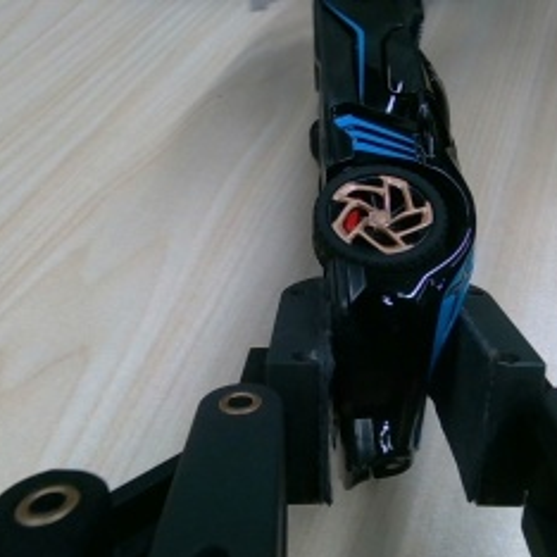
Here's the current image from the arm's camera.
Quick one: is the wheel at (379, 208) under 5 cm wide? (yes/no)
yes

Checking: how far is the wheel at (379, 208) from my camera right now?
approximately 8.5 cm

